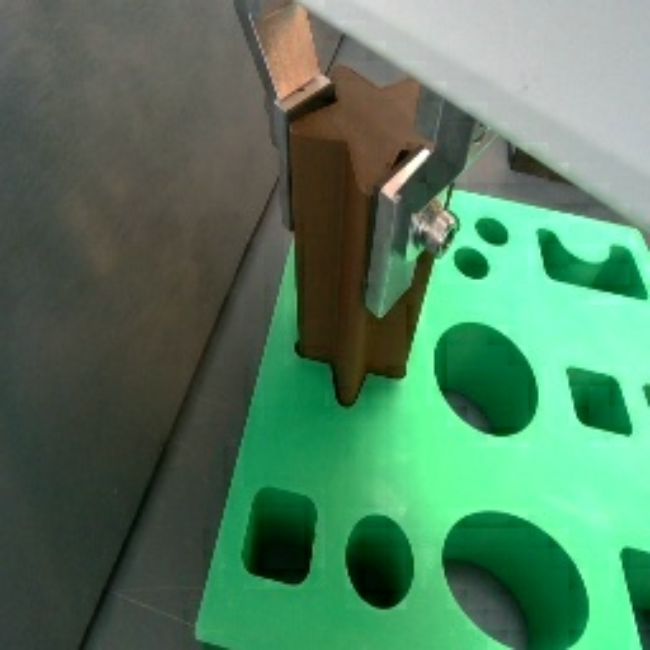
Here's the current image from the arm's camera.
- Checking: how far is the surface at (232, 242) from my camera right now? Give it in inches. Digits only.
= 11.7
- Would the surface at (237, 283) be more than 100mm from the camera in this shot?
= Yep.
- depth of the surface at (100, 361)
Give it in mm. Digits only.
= 208
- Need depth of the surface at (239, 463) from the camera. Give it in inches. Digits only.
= 6.9
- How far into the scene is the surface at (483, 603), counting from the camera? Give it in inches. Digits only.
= 7.7
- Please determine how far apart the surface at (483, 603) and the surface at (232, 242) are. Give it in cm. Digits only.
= 23.3
